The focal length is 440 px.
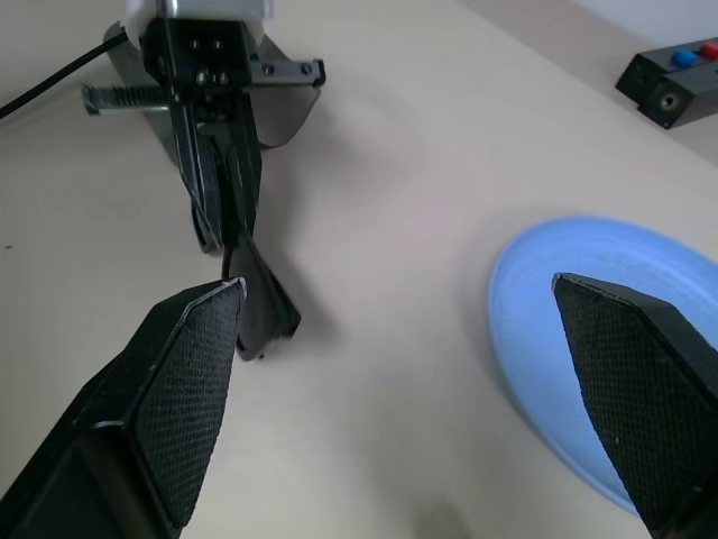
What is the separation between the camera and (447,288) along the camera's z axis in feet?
0.901

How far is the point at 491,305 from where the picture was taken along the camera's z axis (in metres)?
0.259

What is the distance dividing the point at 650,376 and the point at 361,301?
0.647 feet

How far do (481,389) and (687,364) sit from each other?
0.183m

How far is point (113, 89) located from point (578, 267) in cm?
30.2

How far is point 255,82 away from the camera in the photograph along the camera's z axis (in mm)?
237

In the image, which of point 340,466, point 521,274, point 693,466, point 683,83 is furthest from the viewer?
point 683,83

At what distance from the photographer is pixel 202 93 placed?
22.1 cm

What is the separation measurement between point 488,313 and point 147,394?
0.754 feet

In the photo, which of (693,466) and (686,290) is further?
(686,290)

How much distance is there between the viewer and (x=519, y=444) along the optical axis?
0.720 ft

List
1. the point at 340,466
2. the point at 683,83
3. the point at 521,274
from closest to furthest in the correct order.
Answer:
the point at 340,466, the point at 521,274, the point at 683,83

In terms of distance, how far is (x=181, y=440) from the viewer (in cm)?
6.8

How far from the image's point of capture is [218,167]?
0.772 feet

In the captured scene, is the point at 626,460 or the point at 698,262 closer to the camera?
the point at 626,460

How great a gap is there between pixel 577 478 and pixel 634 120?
0.408 m

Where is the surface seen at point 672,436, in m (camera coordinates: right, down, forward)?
(0.046, 0.024, 0.064)

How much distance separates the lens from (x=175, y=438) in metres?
0.066

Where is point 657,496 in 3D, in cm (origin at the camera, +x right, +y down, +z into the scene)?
(4.6, 3.5, 6.7)

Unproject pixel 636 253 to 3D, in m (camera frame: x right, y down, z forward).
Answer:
(0.199, -0.010, 0.309)

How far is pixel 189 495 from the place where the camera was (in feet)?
0.232

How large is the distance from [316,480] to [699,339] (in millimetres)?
172

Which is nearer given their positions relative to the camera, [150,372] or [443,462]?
[150,372]
